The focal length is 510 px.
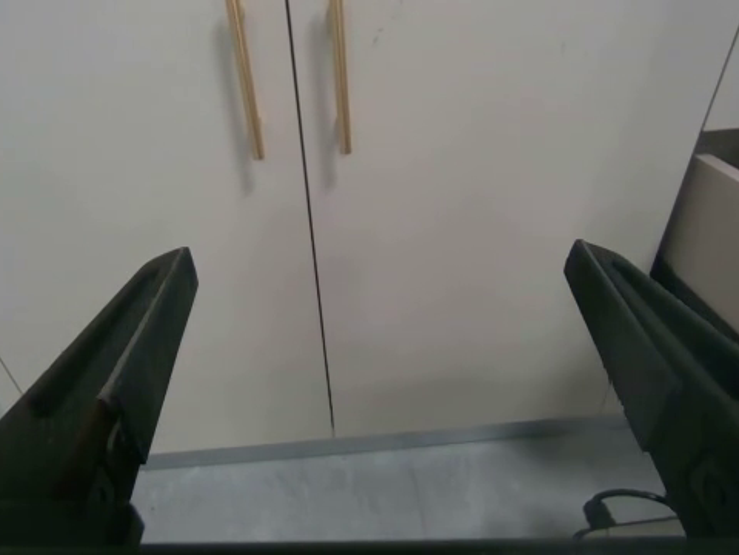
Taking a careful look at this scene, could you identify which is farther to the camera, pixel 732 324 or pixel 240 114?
pixel 732 324

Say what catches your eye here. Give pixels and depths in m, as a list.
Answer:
- cabinet doors (322,232): 0.513 m

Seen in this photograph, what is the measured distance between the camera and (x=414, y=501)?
0.742 m

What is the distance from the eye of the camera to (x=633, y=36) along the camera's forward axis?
1.432 ft

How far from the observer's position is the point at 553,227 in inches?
21.33

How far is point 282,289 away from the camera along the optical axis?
1.804ft

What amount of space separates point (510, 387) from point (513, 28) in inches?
17.58

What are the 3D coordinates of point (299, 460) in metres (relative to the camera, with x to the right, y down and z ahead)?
(-0.111, 0.286, 0.784)

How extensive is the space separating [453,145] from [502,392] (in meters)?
0.366

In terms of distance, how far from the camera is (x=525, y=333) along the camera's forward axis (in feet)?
2.066

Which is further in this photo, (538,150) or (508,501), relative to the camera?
(508,501)

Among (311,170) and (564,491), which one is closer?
(311,170)

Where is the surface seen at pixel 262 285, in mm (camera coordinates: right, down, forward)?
(-117, 8, 544)

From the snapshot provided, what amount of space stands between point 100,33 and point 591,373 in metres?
0.673

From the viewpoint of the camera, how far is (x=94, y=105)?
0.416 meters

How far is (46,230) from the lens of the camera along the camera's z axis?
47.7cm

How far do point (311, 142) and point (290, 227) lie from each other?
0.091 metres

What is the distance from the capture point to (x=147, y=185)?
462 mm
